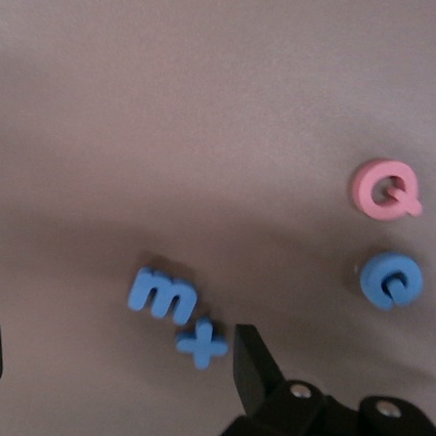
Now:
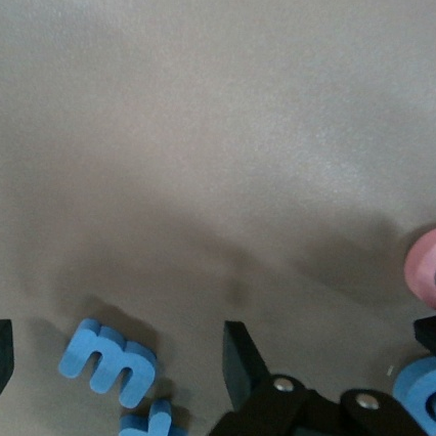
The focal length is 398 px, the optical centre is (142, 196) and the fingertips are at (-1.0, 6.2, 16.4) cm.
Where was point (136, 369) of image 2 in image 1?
[183, 295]
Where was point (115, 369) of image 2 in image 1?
[168, 298]
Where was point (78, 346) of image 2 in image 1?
[140, 286]
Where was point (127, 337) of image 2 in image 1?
[173, 275]
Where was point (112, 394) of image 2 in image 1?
[168, 316]
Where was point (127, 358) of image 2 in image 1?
[176, 289]
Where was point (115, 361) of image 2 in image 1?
[168, 292]
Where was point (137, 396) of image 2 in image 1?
[186, 315]
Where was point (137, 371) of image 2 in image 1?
[184, 296]
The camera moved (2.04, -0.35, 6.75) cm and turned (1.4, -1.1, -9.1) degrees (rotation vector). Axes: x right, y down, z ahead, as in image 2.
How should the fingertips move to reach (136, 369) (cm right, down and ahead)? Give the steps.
Match in image 1: (183, 295)
Lens distortion: small
Without the rotation = (183, 295) rotated by (-1.4, 1.1, 9.1) degrees = (174, 311)
Shift in y = 311 - 369 = -58 px
Pixels from centre = 311 - 196 = 115 px
Depth = (focal length * move down - pixels from centre * move ahead) / shift = (398 * (-0.35) - 115 * 6.75) / (-58) = (-139.3 - 776.25) / (-58) = -915.55 / (-58) = 15.8 cm
Right of the camera = (x - centre x) * depth / focal length = (136 - 142) * 15.8 / 398 = -0.2 cm
Down from the camera = (y - centre y) * depth / focal length = (369 - 196) * 15.8 / 398 = 6.9 cm
Offset = (right, down, depth) - fingertips = (-0.2, 6.9, 15.8) - (-1.0, 6.2, 16.4) = (0.8, 0.7, -0.6) cm
Between the fingers? yes
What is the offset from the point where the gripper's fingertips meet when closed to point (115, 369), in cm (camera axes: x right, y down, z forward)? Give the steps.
Match in image 1: (168, 298)
Lens distortion: small
Without the rotation = (168, 298) rotated by (-1.4, 1.1, 9.1) degrees = (158, 312)
Shift in y = 312 - 369 = -57 px
Pixels from centre = 312 - 196 = 116 px
Depth = (focal length * move down - pixels from centre * move ahead) / shift = (398 * (-0.35) - 116 * 6.75) / (-57) = (-139.3 - 783) / (-57) = -922.3 / (-57) = 16.2 cm
Right of the camera = (x - centre x) * depth / focal length = (115 - 142) * 16.2 / 398 = -1.1 cm
Down from the camera = (y - centre y) * depth / focal length = (369 - 196) * 16.2 / 398 = 7.0 cm
Offset = (right, down, depth) - fingertips = (-1.1, 7.0, 16.2) - (-1.0, 6.2, 16.4) = (-0.1, 0.8, -0.2) cm
Between the fingers? yes
